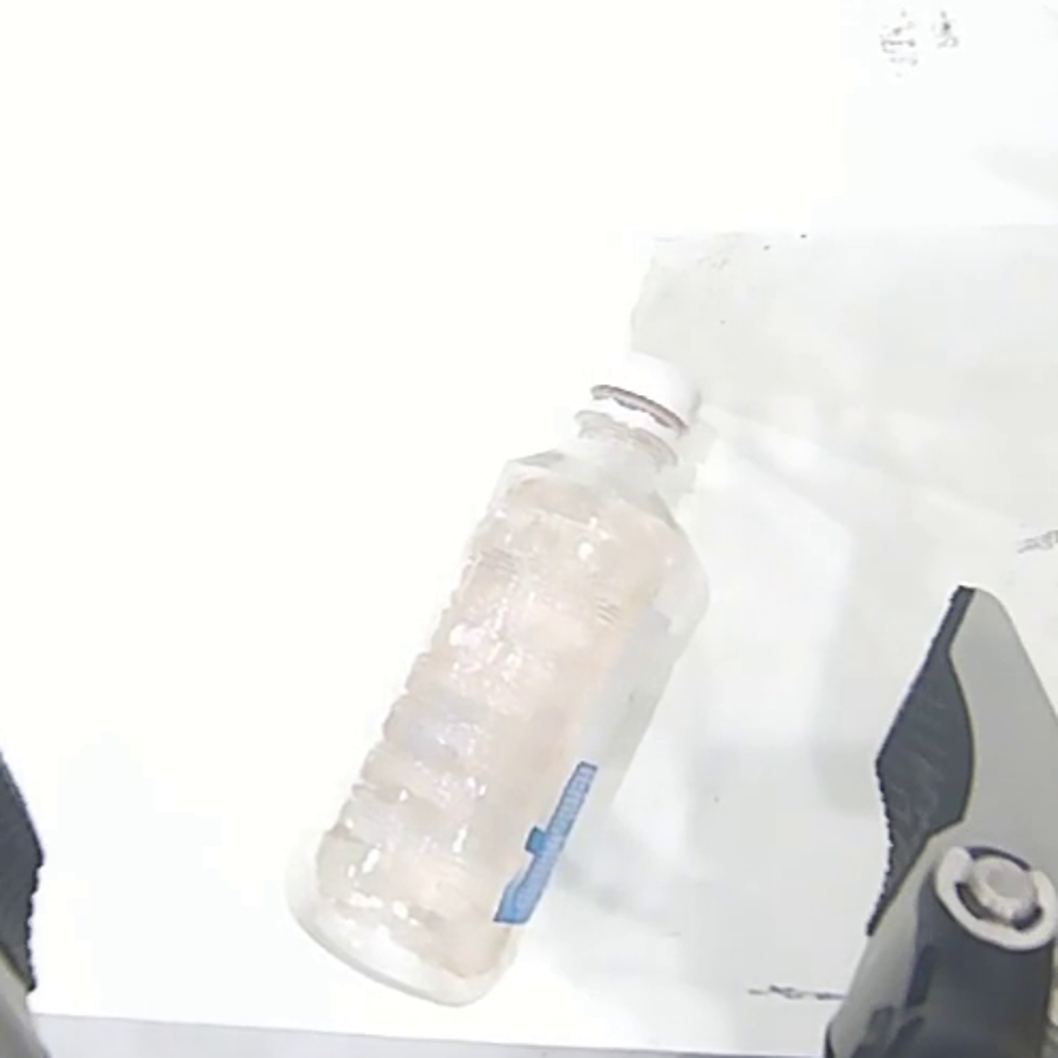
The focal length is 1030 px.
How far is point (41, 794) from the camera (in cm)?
34.5
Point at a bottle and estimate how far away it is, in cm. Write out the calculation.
Position in the image: (520, 714)
Opposite edges: (385, 979), (684, 376)
Size in pixels = √((684 − 385)² + (979 − 376)²) = 673 px
True size ≈ 18.8 cm
Depth = focal length × true size ÷ size in pixels = 1030 × 18.8 ÷ 673 = 28.8 cm
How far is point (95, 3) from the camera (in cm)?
38.1
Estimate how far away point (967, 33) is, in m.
0.322
